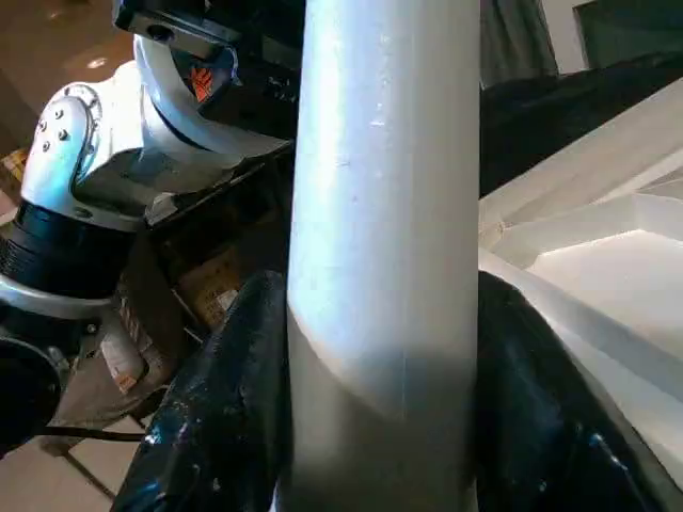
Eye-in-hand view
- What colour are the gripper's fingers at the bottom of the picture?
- Black
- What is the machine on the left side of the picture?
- It is a robot arm with rounded joints.
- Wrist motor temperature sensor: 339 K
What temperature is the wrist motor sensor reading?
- The wrist motor temperature sensor reads 339 K.
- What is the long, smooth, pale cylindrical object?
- A tube or pipe
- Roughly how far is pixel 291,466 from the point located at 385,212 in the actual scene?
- 5.1 cm.
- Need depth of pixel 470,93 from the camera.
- 8.6 cm.
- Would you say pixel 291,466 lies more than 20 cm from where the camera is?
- Nope.
